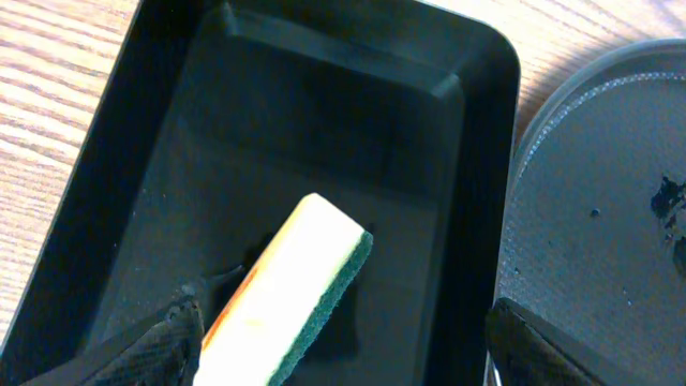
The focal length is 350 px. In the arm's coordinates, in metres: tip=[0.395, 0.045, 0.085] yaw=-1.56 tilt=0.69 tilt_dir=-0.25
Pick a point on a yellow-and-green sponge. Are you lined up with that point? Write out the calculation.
Yellow-and-green sponge: at (284, 300)
Spot straight below the gripper: (321, 302)
Gap right in the image ≈ -0.014 m
Gap up in the image ≈ 0.000 m
Image right, in the arm's axes = (cos(yaw), sin(yaw)) = (cos(-1.56), sin(-1.56)) = (0.011, -1.000)
Image up, in the arm's axes = (-sin(yaw), cos(yaw)) = (1.000, 0.011)
Move = gap right × image right + gap up × image up = -0.014 × (0.011, -1.000) + 0.000 × (1.000, 0.011) = (0.000, 0.014) m
Target = tip + move = (0.395, 0.045) + (0.000, 0.014) = (0.395, 0.059) m
Length of the move = √(0.000² + 0.014²) = 0.014 m
Lined up (within 0.02 m)? 0.014 < 0.02, so yes
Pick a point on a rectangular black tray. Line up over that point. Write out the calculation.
Rectangular black tray: at (472, 129)
Spot straight below the gripper: (321, 302)
Gap right in the image ≈ 0.097 m
Gap up in the image ≈ 0.097 m
Image right, in the arm's axes = (cos(yaw), sin(yaw)) = (cos(-1.56), sin(-1.56)) = (0.011, -1.000)
Image up, in the arm's axes = (-sin(yaw), cos(yaw)) = (1.000, 0.011)
Move = gap right × image right + gap up × image up = 0.097 × (0.011, -1.000) + 0.097 × (1.000, 0.011) = (0.098, -0.096) m
Target = tip + move = (0.395, 0.045) + (0.098, -0.096) = (0.493, -0.051) m
Length of the move = √(0.098² + (-0.096)²) = 0.137 m
Lined up before moving (within 0.02 m)? 0.137 ≥ 0.02, so no
